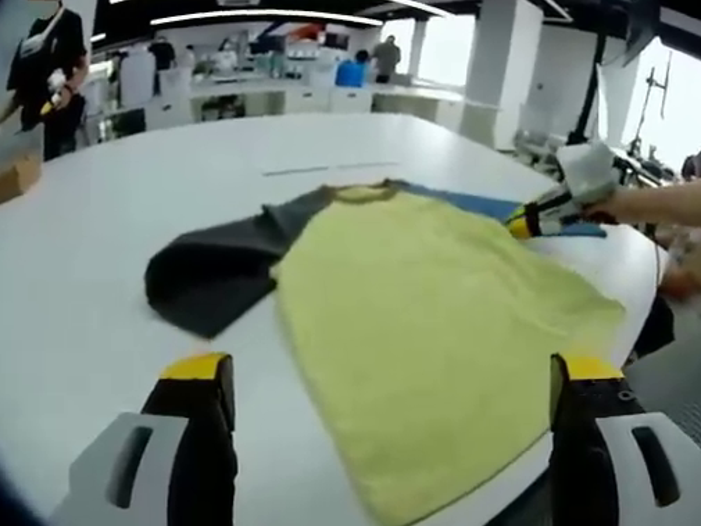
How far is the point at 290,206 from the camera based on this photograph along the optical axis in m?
0.417

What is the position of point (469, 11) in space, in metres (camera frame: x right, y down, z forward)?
(1.940, -4.374, 3.423)

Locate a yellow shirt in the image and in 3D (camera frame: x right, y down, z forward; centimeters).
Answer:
[433, 317], at (7.8, 5.3, 27.0)

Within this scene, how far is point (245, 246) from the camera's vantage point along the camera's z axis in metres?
0.298

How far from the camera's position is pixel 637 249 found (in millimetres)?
396

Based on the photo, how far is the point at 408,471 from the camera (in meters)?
0.156

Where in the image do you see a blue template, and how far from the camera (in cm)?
(489,206), 48.1 cm

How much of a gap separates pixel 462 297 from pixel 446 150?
0.605 m

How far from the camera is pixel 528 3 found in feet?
7.649

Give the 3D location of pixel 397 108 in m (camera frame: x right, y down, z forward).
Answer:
(0.531, -1.843, 3.162)

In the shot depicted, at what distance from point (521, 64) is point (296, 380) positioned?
4608 millimetres

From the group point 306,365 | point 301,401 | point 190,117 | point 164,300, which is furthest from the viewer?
point 190,117

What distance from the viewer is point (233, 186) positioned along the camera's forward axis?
18.87 inches

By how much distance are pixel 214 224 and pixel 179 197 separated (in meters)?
0.134

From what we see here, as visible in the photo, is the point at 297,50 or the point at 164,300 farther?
the point at 297,50

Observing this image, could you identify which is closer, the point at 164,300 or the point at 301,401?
the point at 301,401

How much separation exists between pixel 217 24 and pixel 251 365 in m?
6.589

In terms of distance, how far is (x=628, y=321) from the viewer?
0.813ft

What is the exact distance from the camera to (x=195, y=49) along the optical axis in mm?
3987
